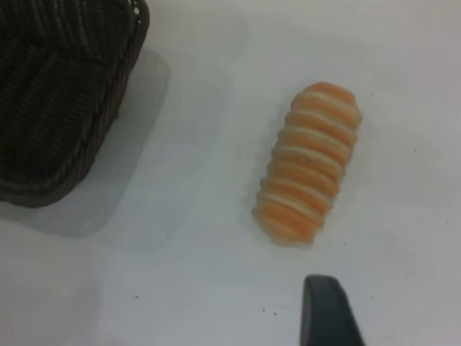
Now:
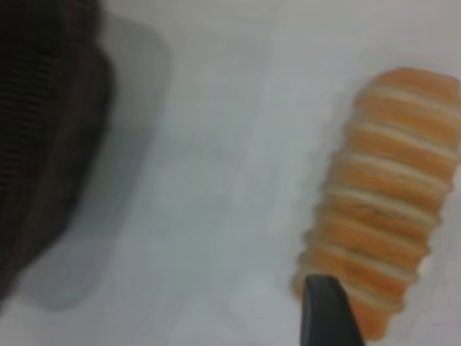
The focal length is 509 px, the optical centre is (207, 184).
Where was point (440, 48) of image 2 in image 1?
[343, 81]
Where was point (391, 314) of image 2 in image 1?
[317, 227]
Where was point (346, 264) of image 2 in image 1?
[290, 188]
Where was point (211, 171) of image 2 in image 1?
[194, 148]
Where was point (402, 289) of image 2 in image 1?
[323, 210]
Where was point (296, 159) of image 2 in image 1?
[254, 142]
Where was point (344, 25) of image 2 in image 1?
[285, 65]
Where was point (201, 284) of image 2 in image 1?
[185, 222]
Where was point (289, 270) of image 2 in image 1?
[248, 211]
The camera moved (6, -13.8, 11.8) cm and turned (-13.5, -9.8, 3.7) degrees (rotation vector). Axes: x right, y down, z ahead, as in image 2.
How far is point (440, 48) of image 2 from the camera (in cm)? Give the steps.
In image 1: (343, 81)
Lens distortion: small
Without the rotation = (343, 81) rotated by (13.5, 9.8, -3.7) degrees = (446, -78)
Shift in y = -78 - 48 = -126 px
Pixels from centre = -78 - 184 = -262 px
Depth = (focal length · move down - pixels from centre · move ahead) / shift = (509 · (-13.8) - (-262) · 11.8) / (-126) = (-7024.2 - (-3091.6)) / (-126) = -3932.6 / (-126) = 31.2 cm
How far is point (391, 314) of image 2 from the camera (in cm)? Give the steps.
In image 1: (317, 227)
Lens distortion: small
Without the rotation = (317, 227) rotated by (13.5, 9.8, -3.7) degrees = (413, 95)
Shift in y = 95 - 314 = -219 px
Pixels from centre = 95 - 184 = -89 px
Depth = (focal length · move down - pixels from centre · move ahead) / shift = (509 · (-13.8) - (-89) · 11.8) / (-219) = (-7024.2 - (-1050.2)) / (-219) = -5974 / (-219) = 27.3 cm
